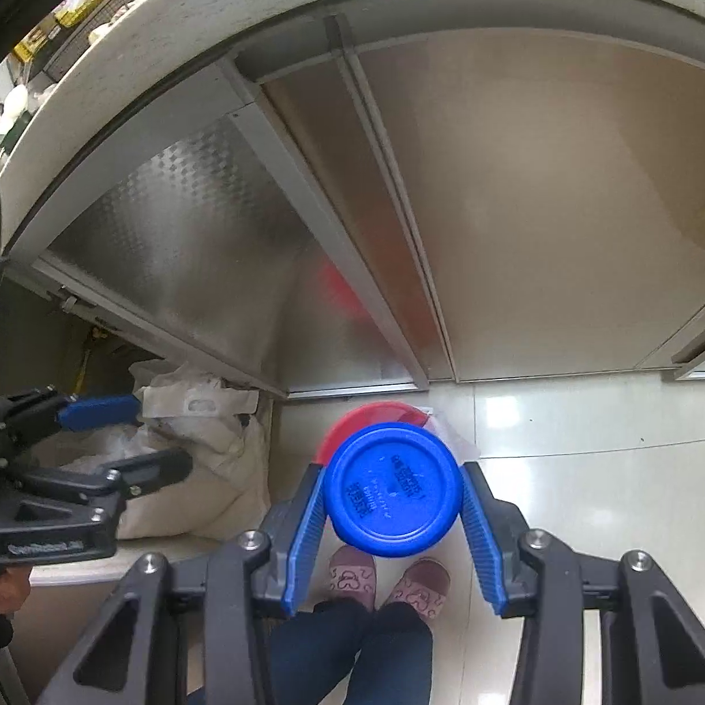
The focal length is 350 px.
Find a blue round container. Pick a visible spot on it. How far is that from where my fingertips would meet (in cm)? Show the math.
Where the fingertips would meet: at (397, 478), depth: about 12.9 cm
Blue round container: at (394, 490), depth: about 10.4 cm
Forward = object depth - fingertip depth = 10.4 - 12.9 = -2.5 cm
Right of the fingertips: about -0.1 cm
Down from the fingertips: about -0.3 cm
Straight-line distance = sqrt(forward^2 + right^2 + down^2) = sqrt((-2.5)^2 + (-0.1)^2 + (-0.3)^2) = 2.5 cm
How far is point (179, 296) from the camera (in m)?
0.340
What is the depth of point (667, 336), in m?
0.448
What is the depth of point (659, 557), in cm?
54.5
